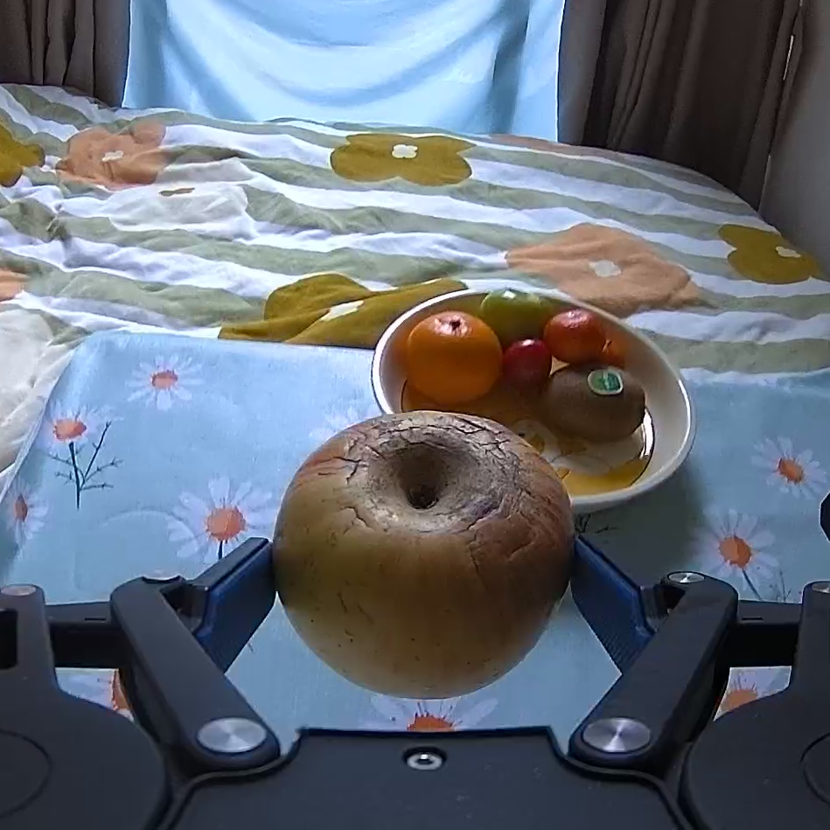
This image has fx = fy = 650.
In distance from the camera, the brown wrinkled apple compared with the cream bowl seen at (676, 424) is closer.
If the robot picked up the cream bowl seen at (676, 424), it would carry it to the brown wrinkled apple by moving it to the left in the frame.
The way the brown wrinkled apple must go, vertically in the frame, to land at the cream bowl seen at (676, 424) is up.
